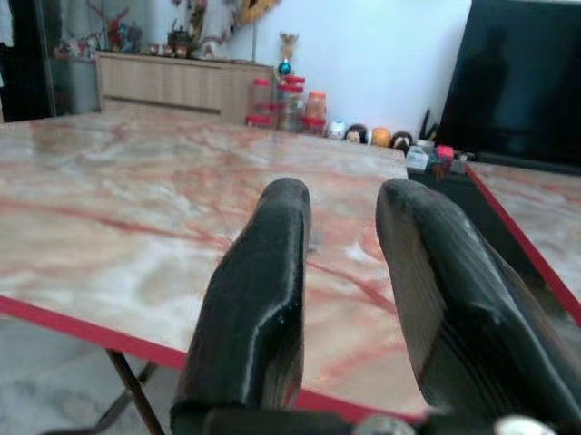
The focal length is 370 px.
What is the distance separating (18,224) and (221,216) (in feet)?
0.67

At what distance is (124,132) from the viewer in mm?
808

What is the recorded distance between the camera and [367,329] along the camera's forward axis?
0.28 metres

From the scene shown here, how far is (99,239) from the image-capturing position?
357mm

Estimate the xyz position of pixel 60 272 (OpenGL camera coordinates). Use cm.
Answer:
(-18.9, -4.7, -30.0)

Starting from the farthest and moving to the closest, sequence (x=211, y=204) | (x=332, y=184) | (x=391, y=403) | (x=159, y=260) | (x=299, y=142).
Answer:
(x=299, y=142) > (x=332, y=184) > (x=211, y=204) > (x=159, y=260) > (x=391, y=403)

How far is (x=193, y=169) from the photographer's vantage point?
0.60m

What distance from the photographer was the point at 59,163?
562 mm

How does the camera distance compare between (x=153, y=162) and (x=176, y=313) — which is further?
(x=153, y=162)

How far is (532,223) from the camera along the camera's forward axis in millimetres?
548

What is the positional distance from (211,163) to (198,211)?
22.8 cm

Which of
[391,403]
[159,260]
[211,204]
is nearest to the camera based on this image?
[391,403]

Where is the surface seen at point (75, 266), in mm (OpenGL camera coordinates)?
(-181, -44, -309)

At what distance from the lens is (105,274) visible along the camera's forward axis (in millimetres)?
305

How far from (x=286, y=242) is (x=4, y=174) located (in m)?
0.58

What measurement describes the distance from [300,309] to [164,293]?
0.25 meters

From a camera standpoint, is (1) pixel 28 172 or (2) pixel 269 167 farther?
(2) pixel 269 167

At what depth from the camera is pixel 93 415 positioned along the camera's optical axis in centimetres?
87.5

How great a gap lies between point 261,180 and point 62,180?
27.7 centimetres

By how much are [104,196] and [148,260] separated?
0.17 metres

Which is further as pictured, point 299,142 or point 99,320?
point 299,142

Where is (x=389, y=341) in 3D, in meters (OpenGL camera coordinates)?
(0.070, -0.091, -0.266)

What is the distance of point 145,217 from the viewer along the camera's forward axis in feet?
1.35
